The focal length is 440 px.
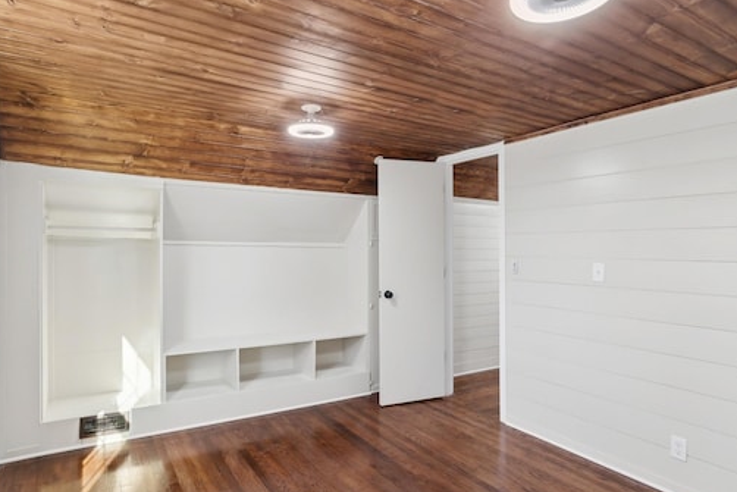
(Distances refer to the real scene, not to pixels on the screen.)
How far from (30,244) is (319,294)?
244cm

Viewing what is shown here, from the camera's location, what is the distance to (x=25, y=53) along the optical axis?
6.29 feet

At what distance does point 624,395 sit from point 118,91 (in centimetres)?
352

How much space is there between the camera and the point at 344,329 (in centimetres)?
428

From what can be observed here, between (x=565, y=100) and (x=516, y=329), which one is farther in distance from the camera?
(x=516, y=329)

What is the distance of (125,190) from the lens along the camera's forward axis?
3.21m

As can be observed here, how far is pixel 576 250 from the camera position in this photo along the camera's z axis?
313 cm

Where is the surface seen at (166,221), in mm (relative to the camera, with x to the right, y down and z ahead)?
(-1678, -203, 3535)

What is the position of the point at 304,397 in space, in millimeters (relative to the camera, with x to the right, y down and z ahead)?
(-575, 1345, 3830)

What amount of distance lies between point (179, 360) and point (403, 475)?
2134 mm

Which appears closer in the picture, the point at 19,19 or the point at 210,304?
the point at 19,19

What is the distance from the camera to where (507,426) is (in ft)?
11.5

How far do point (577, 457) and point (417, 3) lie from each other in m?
2.94

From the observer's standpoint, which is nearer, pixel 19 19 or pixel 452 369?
pixel 19 19

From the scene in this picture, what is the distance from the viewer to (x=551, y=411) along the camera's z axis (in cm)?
326

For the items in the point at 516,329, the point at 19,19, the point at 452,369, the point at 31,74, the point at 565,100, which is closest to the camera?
the point at 19,19

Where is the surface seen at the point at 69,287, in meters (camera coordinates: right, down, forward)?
(-2.34, 0.32, 3.27)

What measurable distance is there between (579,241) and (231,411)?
2.92m

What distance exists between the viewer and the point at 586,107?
2.88 meters

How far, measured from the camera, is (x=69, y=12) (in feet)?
5.22

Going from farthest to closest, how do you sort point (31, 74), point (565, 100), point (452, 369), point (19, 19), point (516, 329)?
point (452, 369), point (516, 329), point (565, 100), point (31, 74), point (19, 19)

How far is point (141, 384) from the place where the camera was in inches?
139

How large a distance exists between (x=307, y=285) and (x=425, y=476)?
2.16 meters
